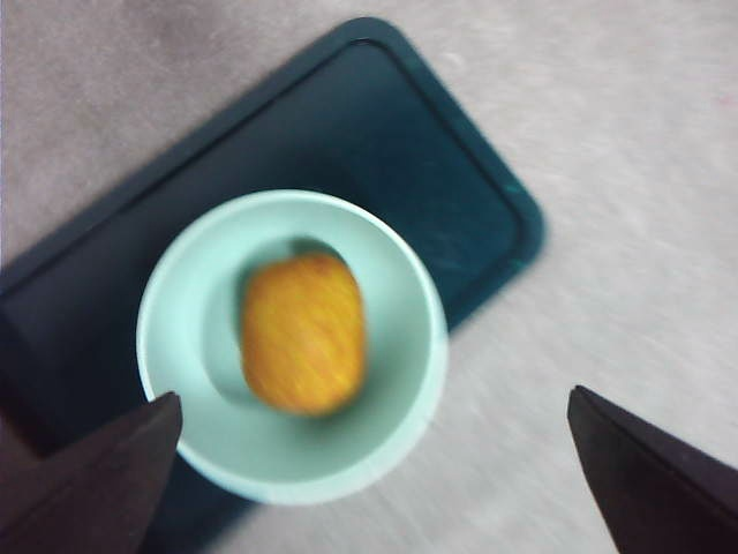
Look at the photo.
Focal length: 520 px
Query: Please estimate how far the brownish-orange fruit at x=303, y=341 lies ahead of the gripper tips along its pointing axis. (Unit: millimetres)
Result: 97 millimetres
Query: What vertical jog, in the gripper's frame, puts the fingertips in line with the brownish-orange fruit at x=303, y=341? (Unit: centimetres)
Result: down by 3.4 centimetres
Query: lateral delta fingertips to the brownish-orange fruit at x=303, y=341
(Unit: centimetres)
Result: left by 3.3 centimetres
